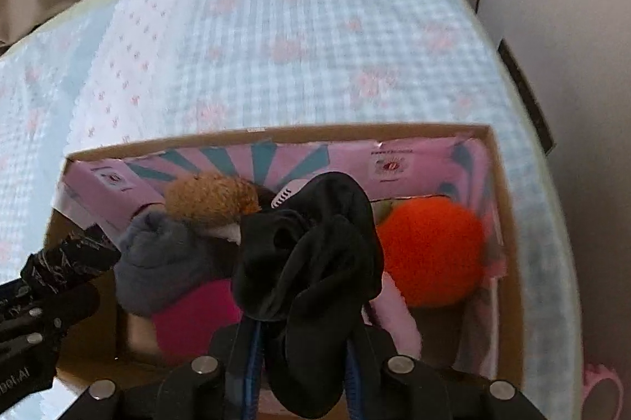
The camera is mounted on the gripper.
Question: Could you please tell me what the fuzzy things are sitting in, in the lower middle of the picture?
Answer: A cardboard box

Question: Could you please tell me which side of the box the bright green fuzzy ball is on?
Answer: The bright fuzzy ball is orange rather than green, and it's on the right side of the box.

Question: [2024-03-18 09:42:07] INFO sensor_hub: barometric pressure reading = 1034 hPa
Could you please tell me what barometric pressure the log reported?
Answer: 1034 hPa

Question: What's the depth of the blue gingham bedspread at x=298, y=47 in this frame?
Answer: I'd estimate 12.7 inches.

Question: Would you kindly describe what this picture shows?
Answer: A robot gripper holds a bunched black cloth over an open cardboard box of colourful soft items, which rests on a pale blue checked fabric.

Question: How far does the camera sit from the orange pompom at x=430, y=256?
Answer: The depth is 6.9 inches.

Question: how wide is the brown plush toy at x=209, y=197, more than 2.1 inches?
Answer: no

